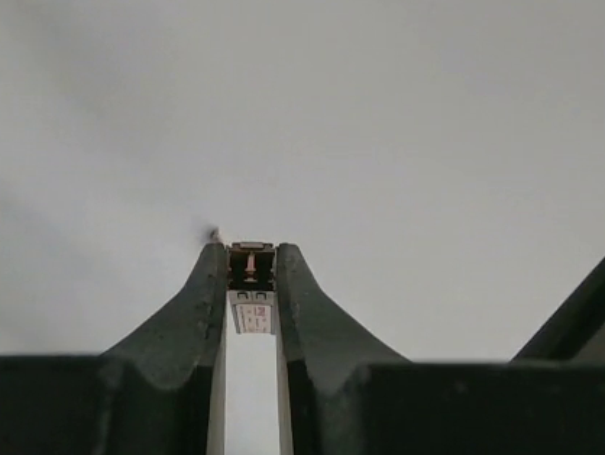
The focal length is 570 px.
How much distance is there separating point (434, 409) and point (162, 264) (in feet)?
1.16

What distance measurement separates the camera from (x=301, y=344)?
8.8cm

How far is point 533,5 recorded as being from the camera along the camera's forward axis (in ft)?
1.23

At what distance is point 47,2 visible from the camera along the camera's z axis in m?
0.32

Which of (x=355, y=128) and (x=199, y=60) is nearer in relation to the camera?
(x=199, y=60)

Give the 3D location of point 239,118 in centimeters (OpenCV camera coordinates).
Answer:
(-4.1, -7.0, 35.8)

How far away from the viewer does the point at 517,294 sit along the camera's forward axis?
0.42 metres

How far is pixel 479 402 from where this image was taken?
0.03 m

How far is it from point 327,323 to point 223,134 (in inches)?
10.93

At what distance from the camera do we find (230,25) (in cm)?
34.3

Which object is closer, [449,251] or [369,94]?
[369,94]

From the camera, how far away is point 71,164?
34.7 centimetres

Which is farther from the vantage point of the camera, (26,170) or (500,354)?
(500,354)

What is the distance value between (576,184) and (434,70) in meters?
0.14

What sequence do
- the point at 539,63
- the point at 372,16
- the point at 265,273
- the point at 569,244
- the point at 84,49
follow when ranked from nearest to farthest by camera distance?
the point at 265,273 → the point at 84,49 → the point at 372,16 → the point at 539,63 → the point at 569,244

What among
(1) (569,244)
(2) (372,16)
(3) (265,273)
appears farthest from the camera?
(1) (569,244)

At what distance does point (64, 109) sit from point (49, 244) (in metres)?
0.09

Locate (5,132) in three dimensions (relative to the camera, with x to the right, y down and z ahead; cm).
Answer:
(-18.5, -5.9, 33.5)

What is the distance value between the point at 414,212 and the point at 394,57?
10.5 centimetres

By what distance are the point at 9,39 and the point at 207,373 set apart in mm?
323

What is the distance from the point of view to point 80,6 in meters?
0.33

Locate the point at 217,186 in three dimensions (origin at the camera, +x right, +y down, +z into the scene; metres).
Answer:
(-0.056, -0.027, 0.366)

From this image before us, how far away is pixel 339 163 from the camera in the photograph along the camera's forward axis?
1.237 feet
